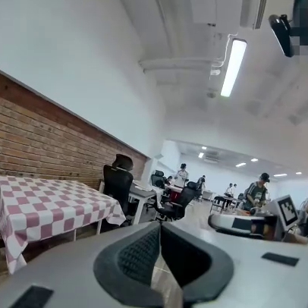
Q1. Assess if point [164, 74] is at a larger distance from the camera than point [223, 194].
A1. No.

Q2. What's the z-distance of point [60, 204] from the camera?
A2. 1.8 ft.

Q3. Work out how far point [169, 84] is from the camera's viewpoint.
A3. 8.2 ft.

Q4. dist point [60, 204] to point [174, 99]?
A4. 11.1 ft.

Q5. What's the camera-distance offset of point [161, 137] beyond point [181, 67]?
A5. 5.8 ft.

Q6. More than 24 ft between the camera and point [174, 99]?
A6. No.

